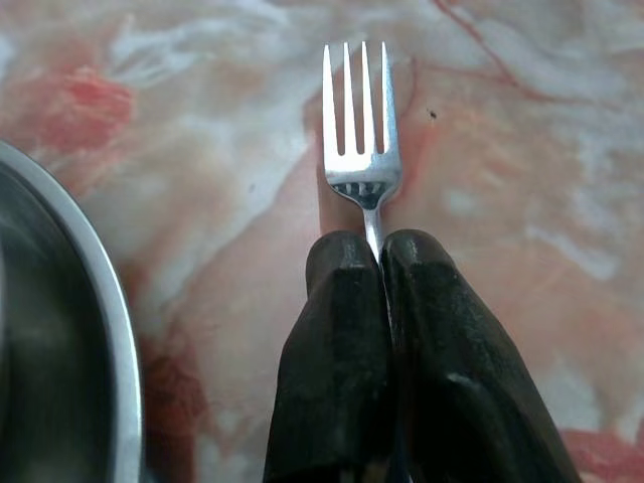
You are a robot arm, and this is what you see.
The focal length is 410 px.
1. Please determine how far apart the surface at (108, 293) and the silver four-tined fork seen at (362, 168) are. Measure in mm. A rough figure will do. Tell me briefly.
Somewhere around 78 mm.
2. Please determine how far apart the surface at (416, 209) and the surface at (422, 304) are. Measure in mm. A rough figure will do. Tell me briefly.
Somewhere around 79 mm.
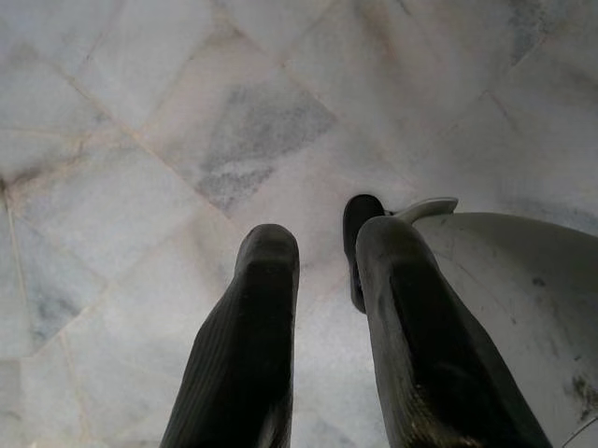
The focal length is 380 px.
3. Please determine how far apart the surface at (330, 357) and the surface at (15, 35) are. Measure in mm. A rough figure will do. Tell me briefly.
Somewhere around 790 mm.
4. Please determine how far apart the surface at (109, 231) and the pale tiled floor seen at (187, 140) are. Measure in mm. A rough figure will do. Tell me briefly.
Somewhere around 215 mm.
